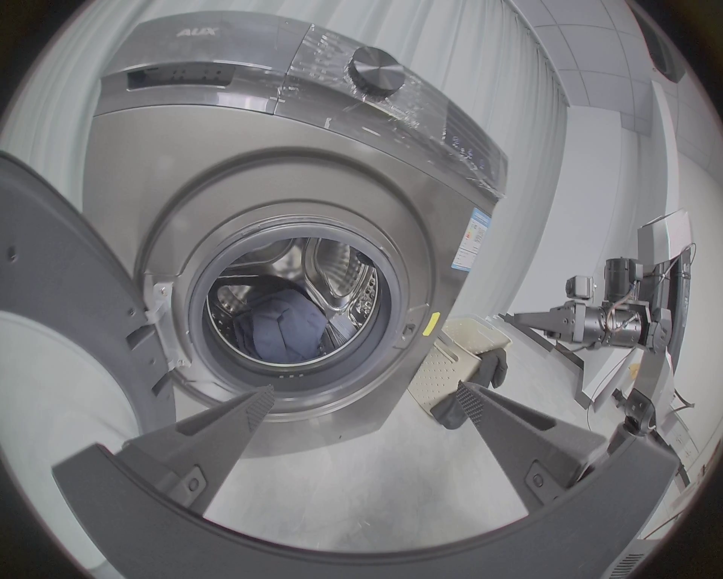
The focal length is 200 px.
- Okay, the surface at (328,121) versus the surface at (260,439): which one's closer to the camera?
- The surface at (328,121)
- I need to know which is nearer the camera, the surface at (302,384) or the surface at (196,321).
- The surface at (196,321)
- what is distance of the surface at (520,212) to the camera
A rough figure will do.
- 129 cm
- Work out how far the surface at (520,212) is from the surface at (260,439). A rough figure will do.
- 208 cm
